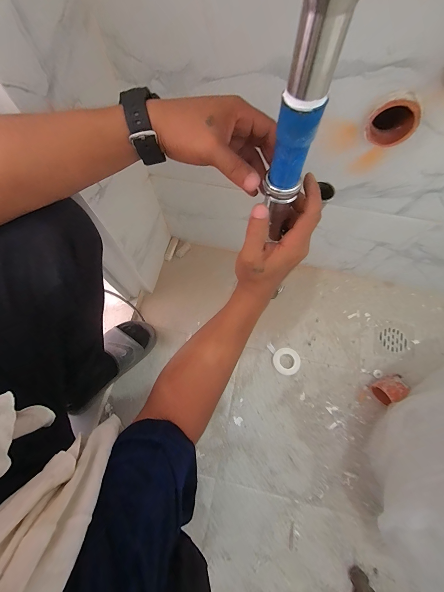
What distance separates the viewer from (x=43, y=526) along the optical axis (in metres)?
0.18

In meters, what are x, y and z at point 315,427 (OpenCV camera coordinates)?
(0.222, 0.312, 0.598)

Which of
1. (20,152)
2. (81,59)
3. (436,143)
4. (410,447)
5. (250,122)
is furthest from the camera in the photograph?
(410,447)

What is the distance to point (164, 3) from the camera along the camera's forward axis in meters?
0.29

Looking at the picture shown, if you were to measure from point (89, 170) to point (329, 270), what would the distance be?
0.65m

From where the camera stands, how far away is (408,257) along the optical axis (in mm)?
609

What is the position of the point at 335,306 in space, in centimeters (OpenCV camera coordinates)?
(31.5, 3.0, 69.9)

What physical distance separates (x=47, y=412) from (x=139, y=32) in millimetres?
490

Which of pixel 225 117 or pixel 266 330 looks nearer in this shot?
pixel 225 117

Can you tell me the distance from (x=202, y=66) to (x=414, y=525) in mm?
726

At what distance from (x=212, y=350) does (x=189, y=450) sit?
5.15 inches

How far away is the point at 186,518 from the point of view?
0.28m

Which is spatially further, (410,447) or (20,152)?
(410,447)

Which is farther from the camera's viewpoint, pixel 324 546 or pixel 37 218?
pixel 324 546

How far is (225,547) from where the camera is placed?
514mm

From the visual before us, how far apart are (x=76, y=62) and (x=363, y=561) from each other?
3.149ft

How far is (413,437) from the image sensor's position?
1.402 ft

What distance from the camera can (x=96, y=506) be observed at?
21.7 cm

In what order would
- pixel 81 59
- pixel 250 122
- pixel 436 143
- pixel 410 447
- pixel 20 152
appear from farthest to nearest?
pixel 410 447 → pixel 436 143 → pixel 81 59 → pixel 250 122 → pixel 20 152

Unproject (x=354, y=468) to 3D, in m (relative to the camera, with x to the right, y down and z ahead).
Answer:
(0.294, 0.383, 0.556)

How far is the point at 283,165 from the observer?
239 millimetres

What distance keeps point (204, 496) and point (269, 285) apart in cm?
51.3

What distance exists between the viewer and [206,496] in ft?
1.79
